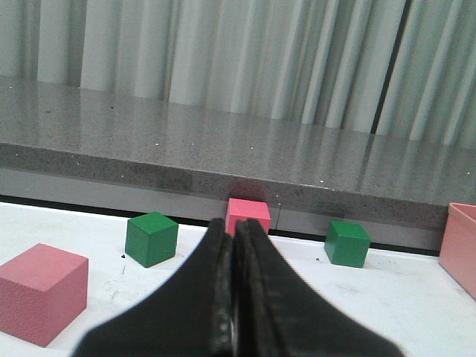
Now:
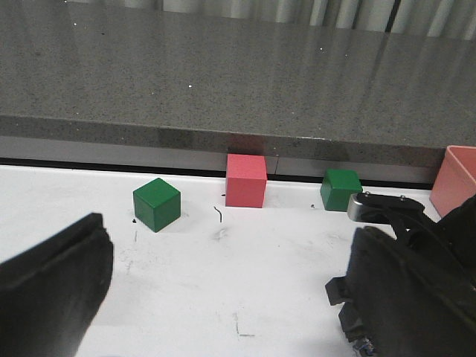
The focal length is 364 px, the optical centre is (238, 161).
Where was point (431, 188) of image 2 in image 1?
[437, 254]
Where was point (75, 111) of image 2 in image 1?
[78, 148]
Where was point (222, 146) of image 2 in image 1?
[223, 190]
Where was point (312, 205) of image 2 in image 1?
[317, 259]
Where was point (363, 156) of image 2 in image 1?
[367, 211]
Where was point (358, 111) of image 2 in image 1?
[356, 175]
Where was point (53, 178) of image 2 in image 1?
[40, 214]
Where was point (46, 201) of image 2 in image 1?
[28, 232]
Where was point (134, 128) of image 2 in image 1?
[136, 165]
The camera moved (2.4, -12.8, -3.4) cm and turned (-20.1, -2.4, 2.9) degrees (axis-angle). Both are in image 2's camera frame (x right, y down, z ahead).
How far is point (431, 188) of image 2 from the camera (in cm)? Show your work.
In image 1: (437, 254)
Lens distortion: small
Corrected for the turn = (437, 254) rotated by (20.1, 2.4, -2.9) degrees = (454, 114)
Parallax in y = 114 − 188 = -74 px
Pixels from centre = 114 − 161 = -47 px
Depth = (focal length × move down − pixels from centre × move ahead) / parallax = (364 × (-12.8) − (-47) × (-3.4)) / (-74) = (-4659.2 − 159.8) / (-74) = -4819 / (-74) = 65.1 cm
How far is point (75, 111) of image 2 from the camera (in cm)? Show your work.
In image 1: (78, 148)
Lens distortion: small
Corrected for the turn = (78, 148) rotated by (20.1, 2.4, -2.9) degrees = (81, 23)
Parallax in y = 23 − 111 = -88 px
Pixels from centre = 23 − 161 = -138 px
Depth = (focal length × move down − pixels from centre × move ahead) / parallax = (364 × (-12.8) − (-138) × (-3.4)) / (-88) = (-4659.2 − 469.2) / (-88) = -5128.4 / (-88) = 58.3 cm
